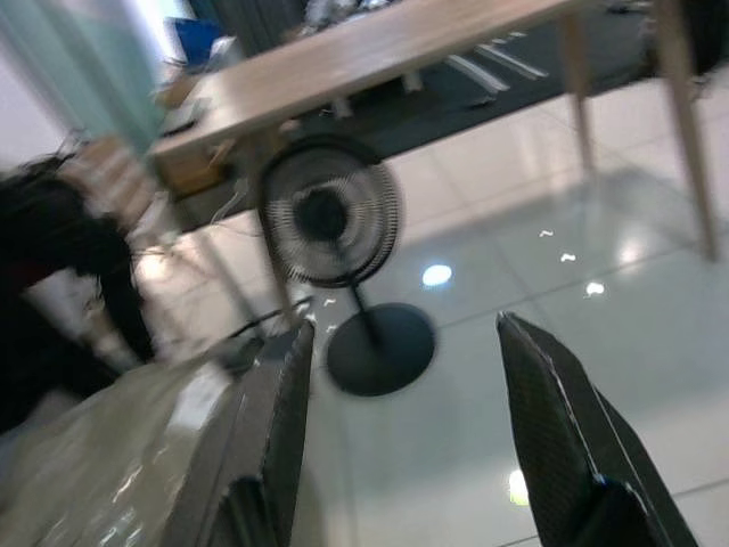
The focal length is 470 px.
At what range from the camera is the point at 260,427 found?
0.234ft

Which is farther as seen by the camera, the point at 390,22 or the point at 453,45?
the point at 390,22

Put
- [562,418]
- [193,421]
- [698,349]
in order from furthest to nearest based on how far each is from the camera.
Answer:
[698,349] → [193,421] → [562,418]

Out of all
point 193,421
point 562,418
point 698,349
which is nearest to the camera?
point 562,418

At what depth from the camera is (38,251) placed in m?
0.93

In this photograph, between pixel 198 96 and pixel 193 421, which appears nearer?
pixel 193 421

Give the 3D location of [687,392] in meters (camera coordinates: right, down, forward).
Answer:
(0.579, 0.223, 0.839)

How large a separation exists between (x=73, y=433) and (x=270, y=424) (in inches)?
34.38

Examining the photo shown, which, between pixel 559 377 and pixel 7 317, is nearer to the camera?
pixel 559 377

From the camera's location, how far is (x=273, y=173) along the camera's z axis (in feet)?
2.90

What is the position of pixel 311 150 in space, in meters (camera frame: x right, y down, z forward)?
(-0.112, -0.230, 0.891)

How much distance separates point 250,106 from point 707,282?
1.02 metres

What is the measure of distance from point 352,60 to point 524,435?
838 mm

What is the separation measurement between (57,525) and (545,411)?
0.77 metres

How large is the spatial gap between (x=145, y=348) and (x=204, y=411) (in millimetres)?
411

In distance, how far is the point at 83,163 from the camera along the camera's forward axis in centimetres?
112.5

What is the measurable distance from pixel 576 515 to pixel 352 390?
3.381 ft

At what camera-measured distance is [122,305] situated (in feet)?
3.35

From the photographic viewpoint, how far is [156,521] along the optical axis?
2.017 ft

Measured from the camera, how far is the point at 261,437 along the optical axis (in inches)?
2.75

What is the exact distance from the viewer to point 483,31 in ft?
2.38

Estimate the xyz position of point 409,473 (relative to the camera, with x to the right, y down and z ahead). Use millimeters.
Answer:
(76, 388, 883)

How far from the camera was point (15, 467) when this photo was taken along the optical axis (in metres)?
0.72
